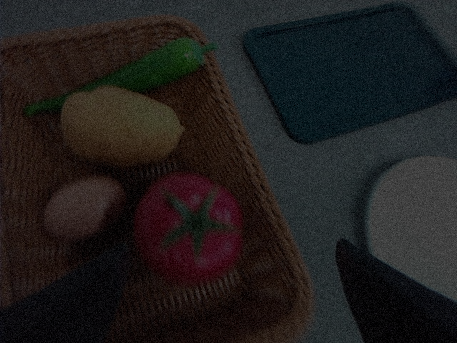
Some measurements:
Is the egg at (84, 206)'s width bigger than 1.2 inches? yes
